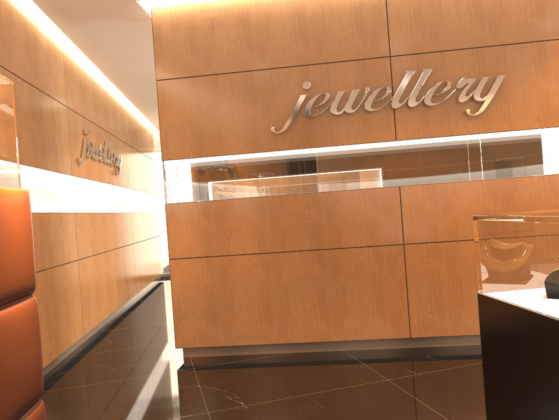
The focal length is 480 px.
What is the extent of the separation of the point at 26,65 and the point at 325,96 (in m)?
2.66

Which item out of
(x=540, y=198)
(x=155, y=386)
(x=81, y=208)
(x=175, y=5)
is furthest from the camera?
(x=81, y=208)

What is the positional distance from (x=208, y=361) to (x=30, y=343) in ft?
8.00

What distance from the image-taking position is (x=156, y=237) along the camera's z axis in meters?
10.3

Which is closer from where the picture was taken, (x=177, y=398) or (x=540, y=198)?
(x=177, y=398)

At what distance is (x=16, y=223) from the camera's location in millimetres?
2065

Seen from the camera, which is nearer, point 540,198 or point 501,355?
point 501,355

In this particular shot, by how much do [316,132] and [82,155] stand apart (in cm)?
290

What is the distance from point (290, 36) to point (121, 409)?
3.35 m

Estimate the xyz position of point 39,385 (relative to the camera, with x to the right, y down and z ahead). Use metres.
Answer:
(-1.09, 0.80, 2.20)

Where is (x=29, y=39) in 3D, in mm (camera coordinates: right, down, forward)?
(-2264, -1541, 4388)

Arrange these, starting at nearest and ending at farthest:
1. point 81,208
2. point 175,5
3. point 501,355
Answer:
point 501,355, point 175,5, point 81,208

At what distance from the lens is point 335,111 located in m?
4.29

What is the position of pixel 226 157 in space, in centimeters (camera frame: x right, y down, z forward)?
(-49, -48, 445)

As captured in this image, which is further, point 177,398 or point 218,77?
point 218,77

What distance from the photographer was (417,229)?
4.28 meters

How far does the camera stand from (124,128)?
26.3ft

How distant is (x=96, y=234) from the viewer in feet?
19.6

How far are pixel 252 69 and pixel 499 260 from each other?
2997 millimetres

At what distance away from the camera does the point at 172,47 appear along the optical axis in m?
4.48

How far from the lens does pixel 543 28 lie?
4156 mm

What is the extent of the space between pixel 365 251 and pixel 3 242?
9.97ft

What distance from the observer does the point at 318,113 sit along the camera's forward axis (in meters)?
4.30
